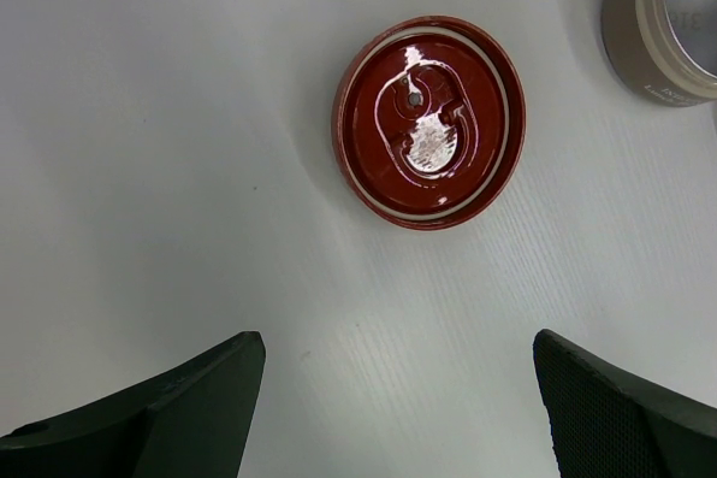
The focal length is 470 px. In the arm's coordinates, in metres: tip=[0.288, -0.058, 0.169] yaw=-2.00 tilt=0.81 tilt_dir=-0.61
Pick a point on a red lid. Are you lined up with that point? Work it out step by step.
Red lid: at (428, 118)
Going straight down, the gripper lands at: (352, 295)
Offset right in the picture ≈ 0.044 m
Offset up in the picture ≈ 0.105 m
Picture right, in the arm's axes = (cos(yaw), sin(yaw)) = (cos(-2.00), sin(-2.00)) = (-0.416, -0.909)
Picture up, in the arm's axes = (-sin(yaw), cos(yaw)) = (0.909, -0.416)
Move = offset right * picture right + offset up * picture up = 0.044 * (-0.416, -0.909) + 0.105 * (0.909, -0.416) = (0.077, -0.084) m
Goal = tip + move = (0.288, -0.058) + (0.077, -0.084) = (0.365, -0.142) m
Length of the move = sqrt(0.077^2 + (-0.084)^2) = 0.114 m
Lined up (within 0.02 m)? 0.114 >= 0.02, so no
